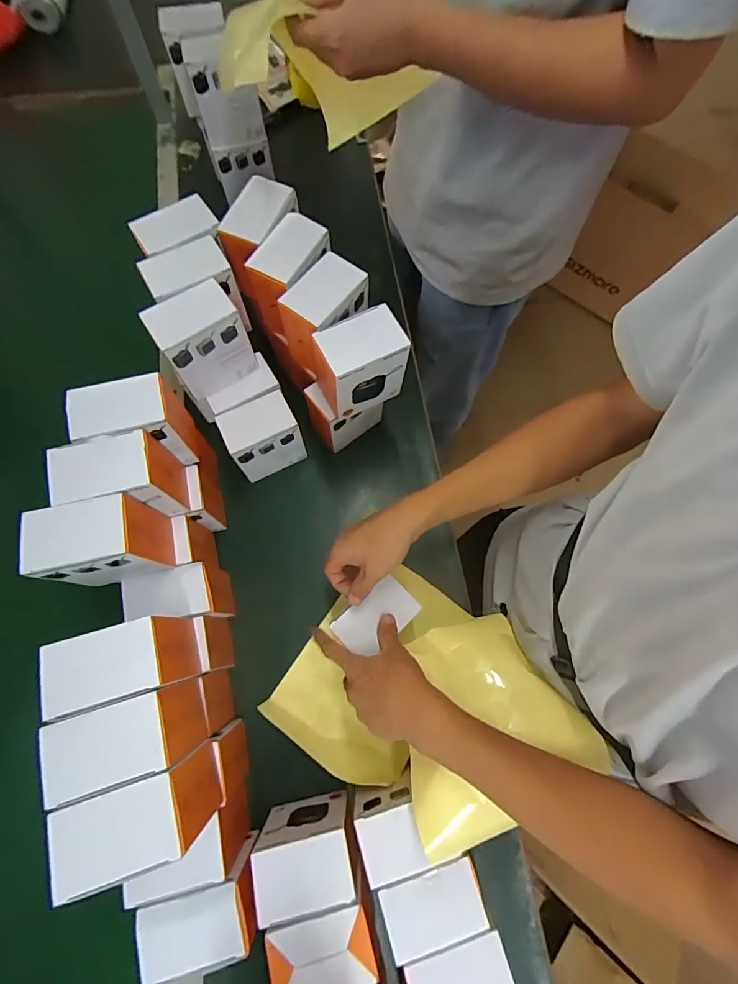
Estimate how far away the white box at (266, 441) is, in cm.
62.6
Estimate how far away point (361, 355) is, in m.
0.50
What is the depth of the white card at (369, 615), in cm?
50.1
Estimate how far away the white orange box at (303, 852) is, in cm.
47.4
